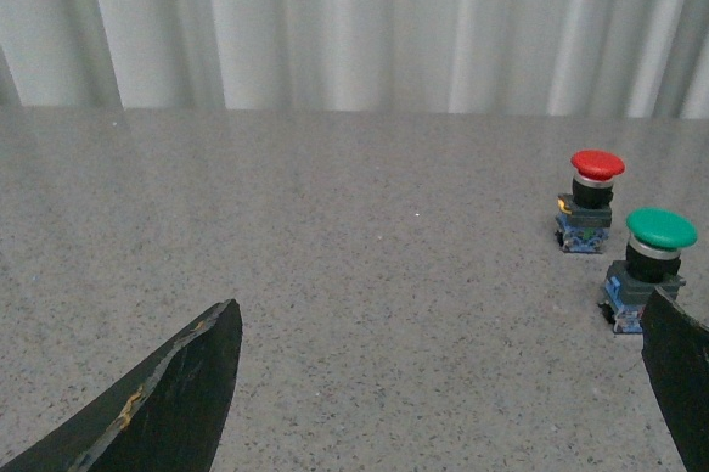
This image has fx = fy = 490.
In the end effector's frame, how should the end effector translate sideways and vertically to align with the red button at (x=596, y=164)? 143 millimeters right, 79 millimeters down.
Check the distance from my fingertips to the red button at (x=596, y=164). Around 295 millimeters.
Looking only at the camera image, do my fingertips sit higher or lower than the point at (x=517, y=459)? Higher.
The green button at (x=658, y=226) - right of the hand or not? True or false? True.
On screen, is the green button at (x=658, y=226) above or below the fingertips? Above.
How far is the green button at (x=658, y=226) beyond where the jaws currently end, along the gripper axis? Around 164 millimeters.
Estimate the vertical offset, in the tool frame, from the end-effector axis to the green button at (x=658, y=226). 82 millimeters down.
